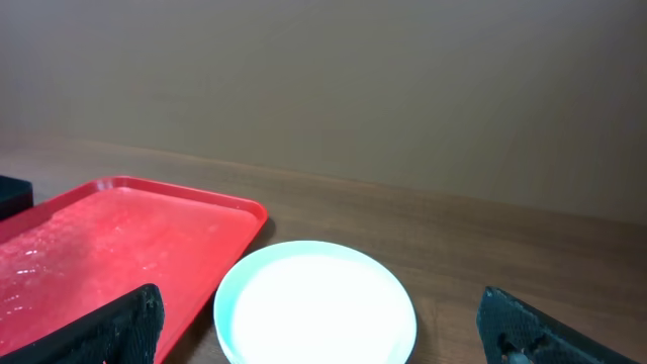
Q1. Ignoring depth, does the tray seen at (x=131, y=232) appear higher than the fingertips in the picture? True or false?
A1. True.

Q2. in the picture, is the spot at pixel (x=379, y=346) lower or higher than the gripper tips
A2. In the picture, the spot at pixel (x=379, y=346) appears lower than the gripper tips.

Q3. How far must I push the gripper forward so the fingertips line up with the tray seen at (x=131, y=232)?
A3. 283 mm in the pointing direction.

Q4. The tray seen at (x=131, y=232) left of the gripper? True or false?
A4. true

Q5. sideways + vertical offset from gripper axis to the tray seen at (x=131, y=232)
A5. It's 246 mm left and 164 mm down.

